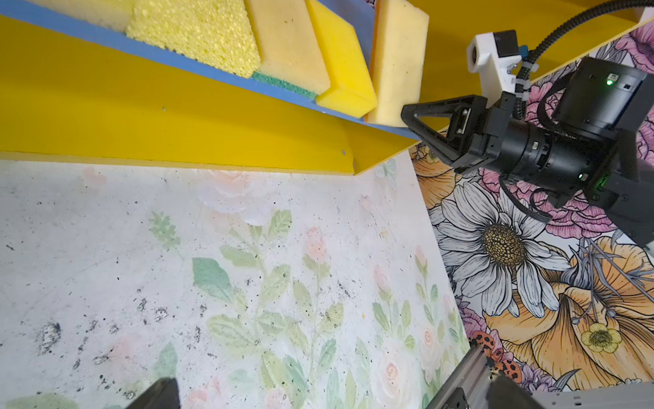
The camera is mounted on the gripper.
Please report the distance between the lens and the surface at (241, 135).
38.3 cm
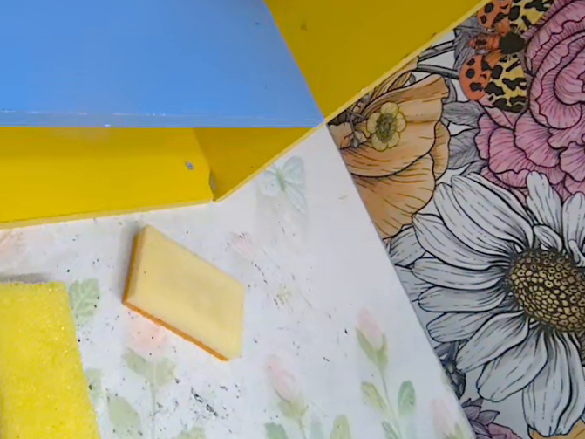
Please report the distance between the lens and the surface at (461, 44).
88.5 cm
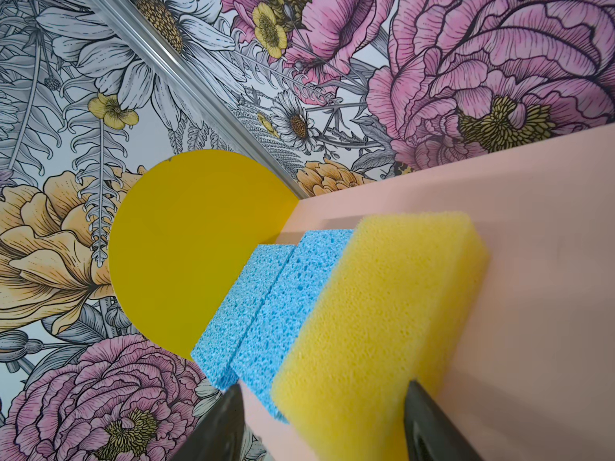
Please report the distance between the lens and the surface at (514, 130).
30.5 cm
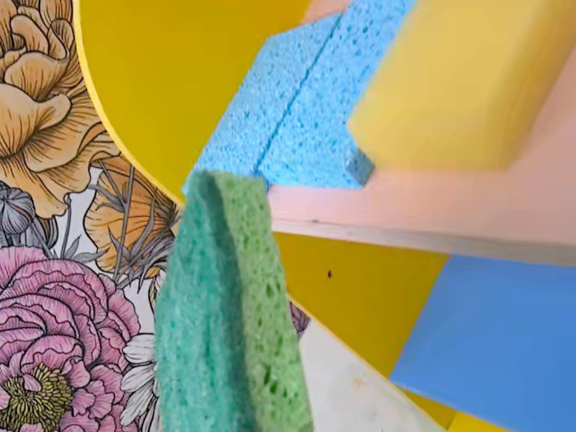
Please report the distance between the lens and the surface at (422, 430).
60.6 cm
